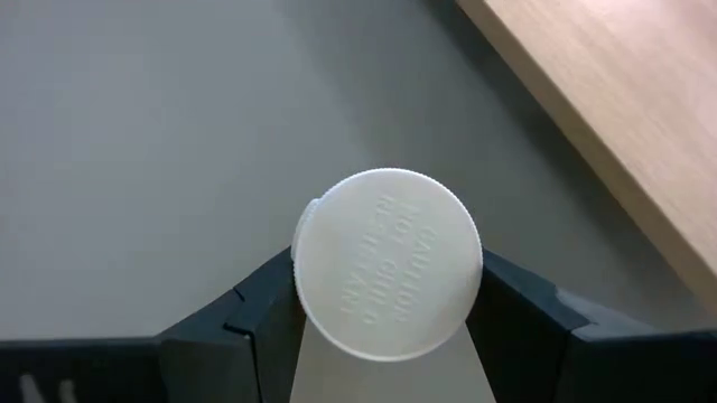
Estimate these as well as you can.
- Is it the case that the point at (417, 241) is closer to the camera than the point at (59, 27)? Return JSON.
- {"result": true}
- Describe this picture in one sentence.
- A dark two-fingered gripper holds a container with a round white cap bearing raised lettering, above a plain grey surface with the edge of a light wooden board at the upper right.
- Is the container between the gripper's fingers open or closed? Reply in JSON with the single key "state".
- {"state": "closed"}
